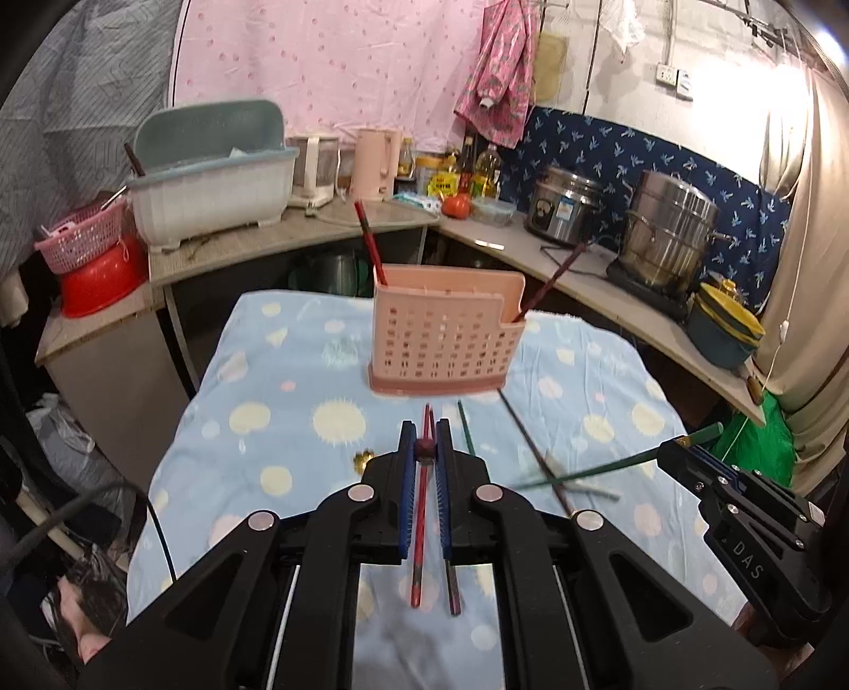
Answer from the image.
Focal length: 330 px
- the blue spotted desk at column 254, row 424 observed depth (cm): 32.3
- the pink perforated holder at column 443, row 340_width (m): 0.177
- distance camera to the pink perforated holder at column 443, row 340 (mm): 366
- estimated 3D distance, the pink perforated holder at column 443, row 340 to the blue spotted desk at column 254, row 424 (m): 0.235
